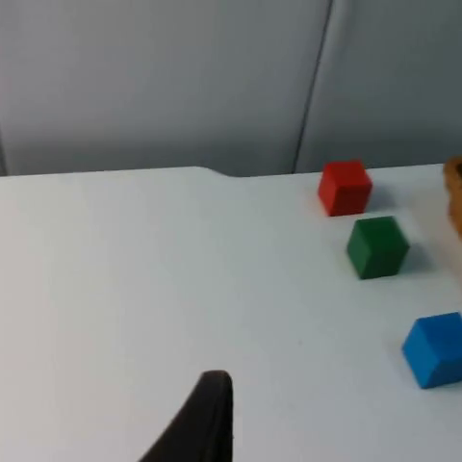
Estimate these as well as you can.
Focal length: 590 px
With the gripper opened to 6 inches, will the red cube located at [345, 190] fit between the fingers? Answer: Yes
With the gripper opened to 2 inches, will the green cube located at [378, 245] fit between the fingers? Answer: No
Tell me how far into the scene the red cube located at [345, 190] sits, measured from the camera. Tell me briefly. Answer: Approximately 28.8 inches.
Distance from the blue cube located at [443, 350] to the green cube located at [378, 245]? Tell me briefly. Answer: About 5.6 inches.
